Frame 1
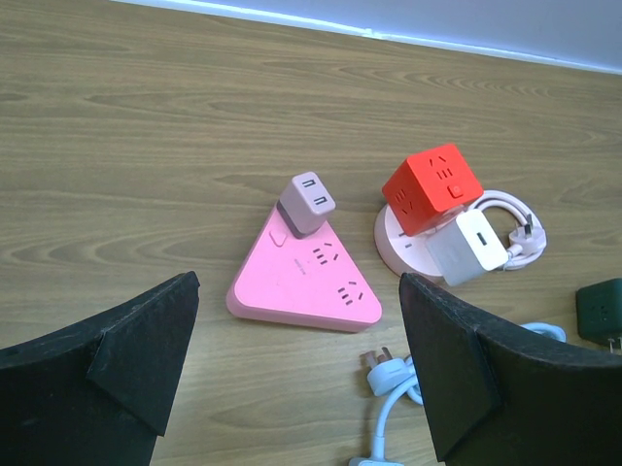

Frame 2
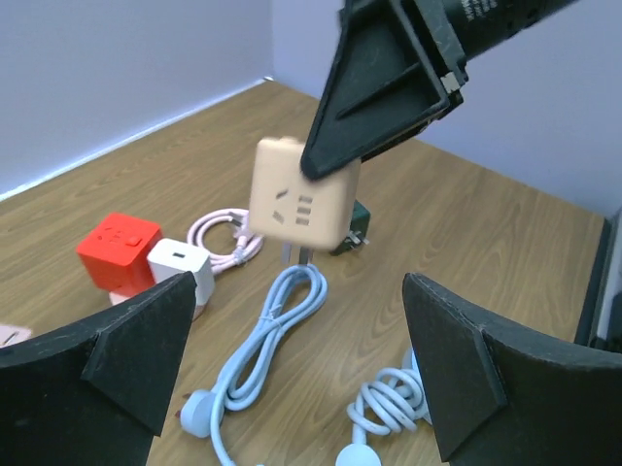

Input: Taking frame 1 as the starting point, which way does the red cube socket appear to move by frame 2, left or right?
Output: Left.
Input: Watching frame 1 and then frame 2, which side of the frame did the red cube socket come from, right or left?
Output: Right.
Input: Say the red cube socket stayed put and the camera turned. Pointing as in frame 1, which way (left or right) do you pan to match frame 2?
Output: Right.
